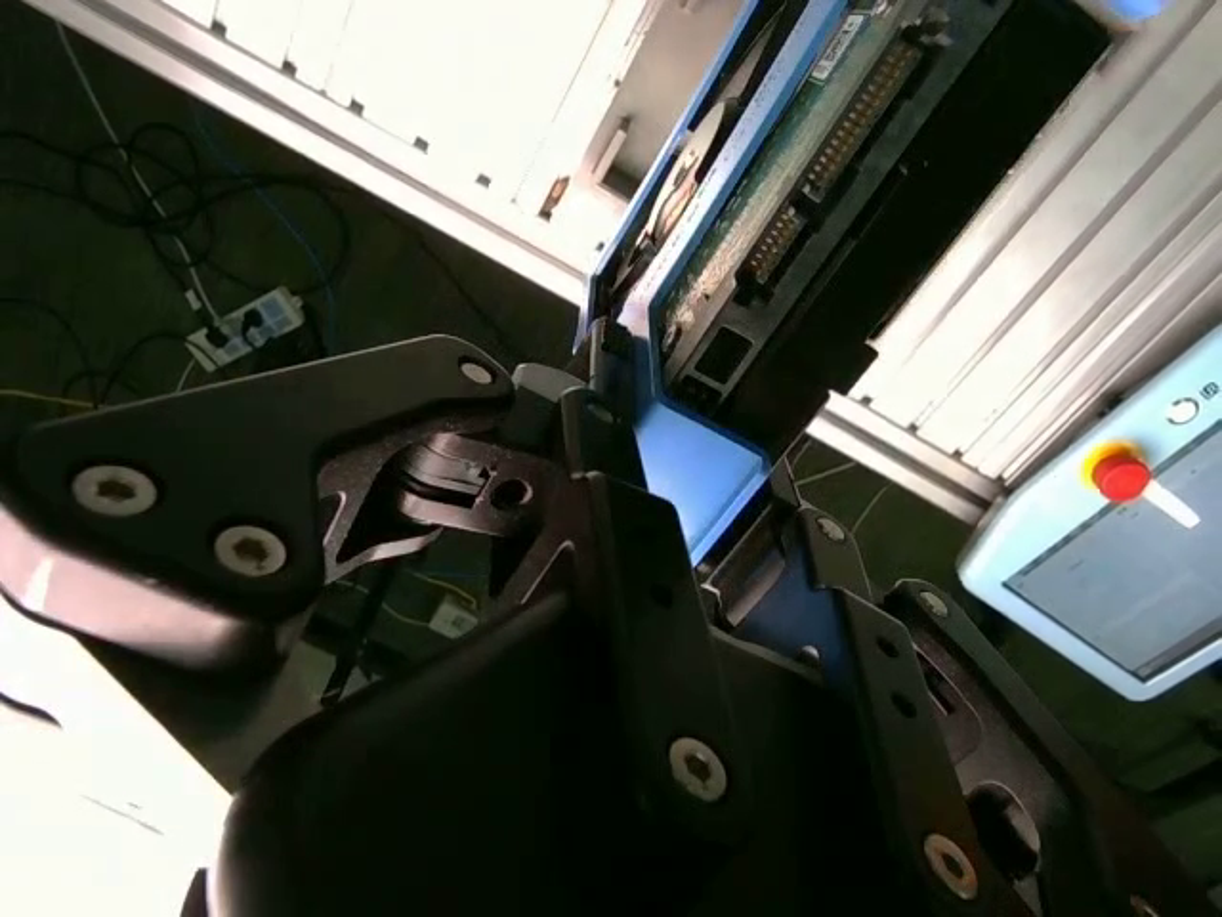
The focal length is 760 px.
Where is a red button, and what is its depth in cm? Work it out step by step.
Pixel: (1121, 476)
Edge pixels: (1103, 458), (1141, 496)
Apparent size = √((1141 − 1103)² + (496 − 458)²) = 54 px
Physical size ≈ 3.2 cm
Distance = focal length × physical size / apparent size = 760 × 3.2 / 54 = 45.0 cm
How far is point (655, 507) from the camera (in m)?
0.10
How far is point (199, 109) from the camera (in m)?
1.19
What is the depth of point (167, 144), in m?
1.21
